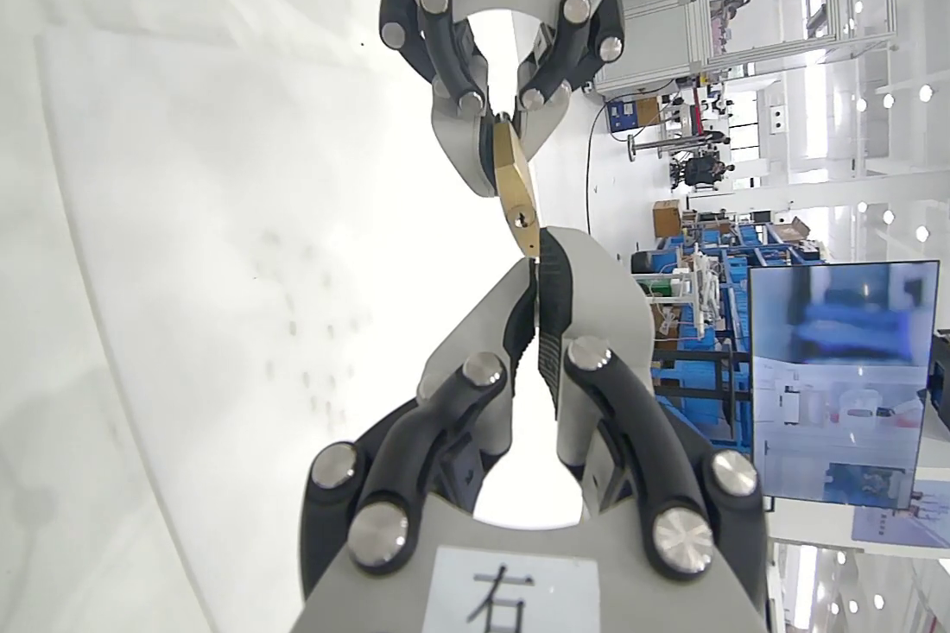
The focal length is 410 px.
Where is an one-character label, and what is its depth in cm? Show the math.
Location: (490, 603)
Edge pixels: (428, 597), (599, 614)
Span in the image = √((599 - 428)² + (614 - 597)²) = 172 px
Actual span ≈ 2.4 cm
Depth = focal length · actual span / span in the image = 410 · 2.4 / 172 = 5.7 cm
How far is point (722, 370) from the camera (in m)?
2.331
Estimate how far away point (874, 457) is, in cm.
197.8
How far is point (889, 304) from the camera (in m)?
1.795
